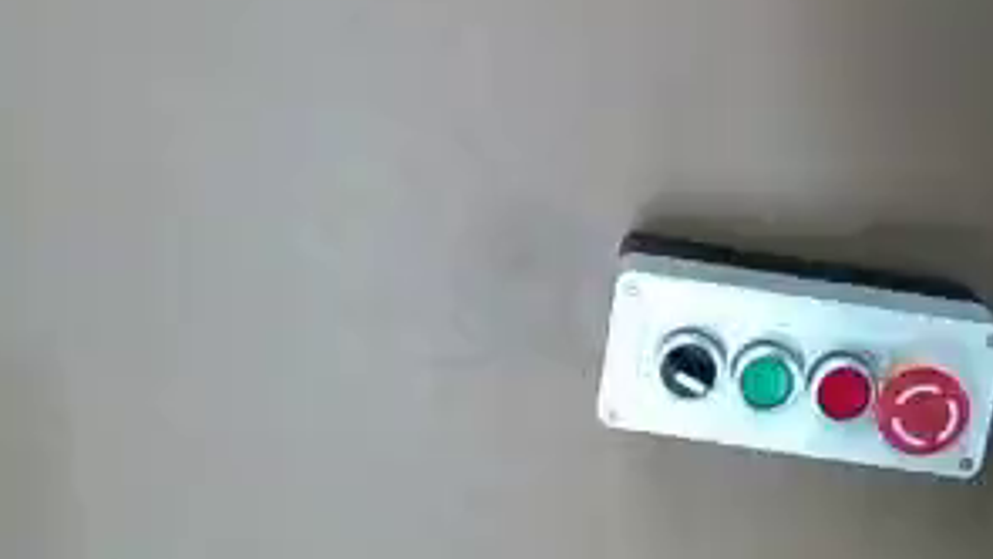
| breadth of the red button at (923, 412) (millimeters) | 38 |
| measured distance the green button at (765, 378) to the red button at (923, 412) (millimeters) | 67 |
| distance camera to the red button at (923, 412) (millimeters) | 544 |
| the green button at (765, 378) depth (from camera) (millimeters) | 554 |
